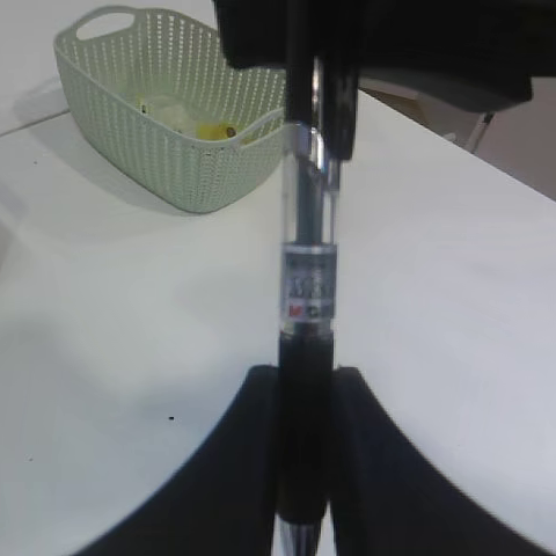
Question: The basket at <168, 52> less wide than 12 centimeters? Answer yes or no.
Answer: No.

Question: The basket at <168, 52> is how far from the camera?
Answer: About 59.8 centimeters.

